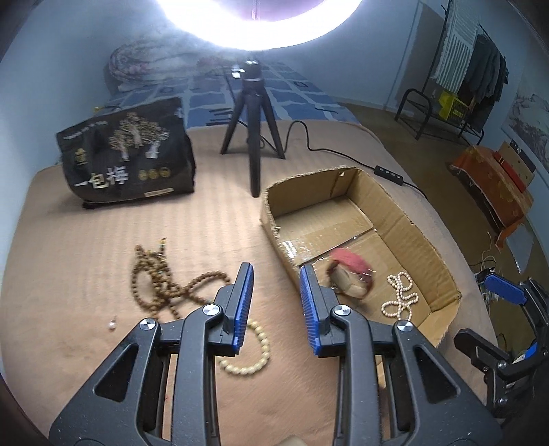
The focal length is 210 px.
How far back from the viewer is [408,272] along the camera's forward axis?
0.851ft

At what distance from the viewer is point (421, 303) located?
0.229 metres

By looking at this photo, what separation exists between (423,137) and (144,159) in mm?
2085

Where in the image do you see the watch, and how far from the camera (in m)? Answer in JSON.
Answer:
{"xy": [350, 274], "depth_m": 0.200}

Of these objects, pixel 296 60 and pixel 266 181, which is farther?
pixel 296 60

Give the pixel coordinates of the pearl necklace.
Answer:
(400, 292)

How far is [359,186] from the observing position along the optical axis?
316 millimetres

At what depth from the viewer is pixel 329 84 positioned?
1493 millimetres

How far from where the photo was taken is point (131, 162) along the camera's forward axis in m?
0.256

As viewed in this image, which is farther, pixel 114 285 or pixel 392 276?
pixel 392 276

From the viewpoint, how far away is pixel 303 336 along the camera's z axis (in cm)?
20.7

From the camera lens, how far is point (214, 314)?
7.5cm

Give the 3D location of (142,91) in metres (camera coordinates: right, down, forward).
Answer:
(-0.592, -0.559, 0.682)

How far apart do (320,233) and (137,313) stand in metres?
0.262

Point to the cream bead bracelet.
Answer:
(252,357)

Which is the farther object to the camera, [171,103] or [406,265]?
[406,265]

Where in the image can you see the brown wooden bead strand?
(158, 278)

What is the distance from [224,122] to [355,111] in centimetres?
149.4

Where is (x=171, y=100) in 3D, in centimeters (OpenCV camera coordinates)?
(-13.5, -15.2, 22.3)

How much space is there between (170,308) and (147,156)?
21.1 centimetres

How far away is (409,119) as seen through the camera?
65.86 inches

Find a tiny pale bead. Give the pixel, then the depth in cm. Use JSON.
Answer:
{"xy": [112, 324], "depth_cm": 17.5}
